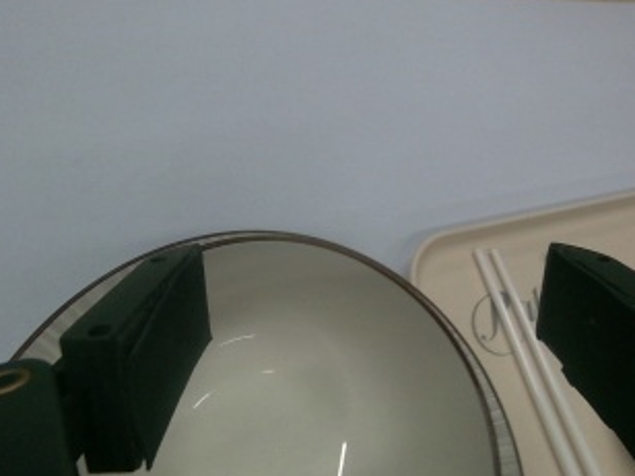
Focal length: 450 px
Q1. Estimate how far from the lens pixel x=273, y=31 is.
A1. 318 mm

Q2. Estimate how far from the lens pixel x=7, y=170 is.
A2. 217 mm

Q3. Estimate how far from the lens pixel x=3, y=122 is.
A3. 231 mm

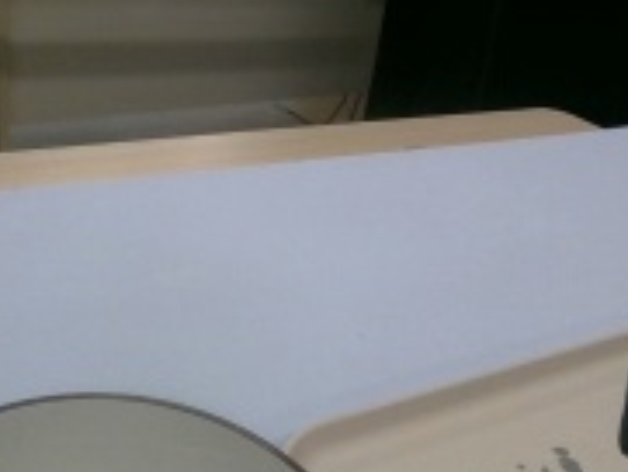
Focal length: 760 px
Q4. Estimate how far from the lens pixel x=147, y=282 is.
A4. 371 mm

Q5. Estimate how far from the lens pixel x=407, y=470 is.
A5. 291 mm

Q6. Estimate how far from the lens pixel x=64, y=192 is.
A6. 437 mm

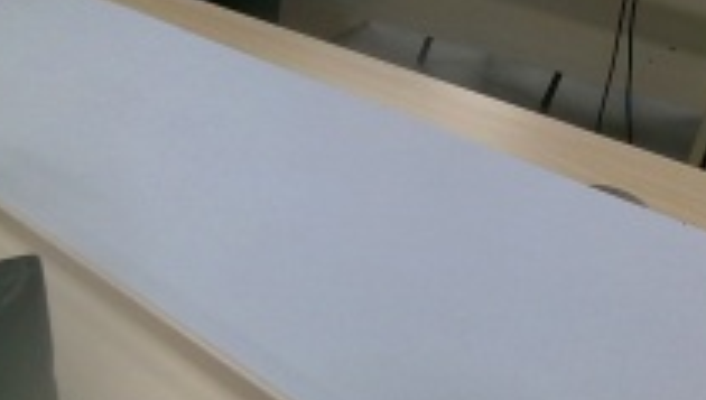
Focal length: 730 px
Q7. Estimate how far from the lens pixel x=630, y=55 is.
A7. 1515 mm

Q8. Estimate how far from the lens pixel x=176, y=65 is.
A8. 542 mm

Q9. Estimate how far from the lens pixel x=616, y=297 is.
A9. 343 mm

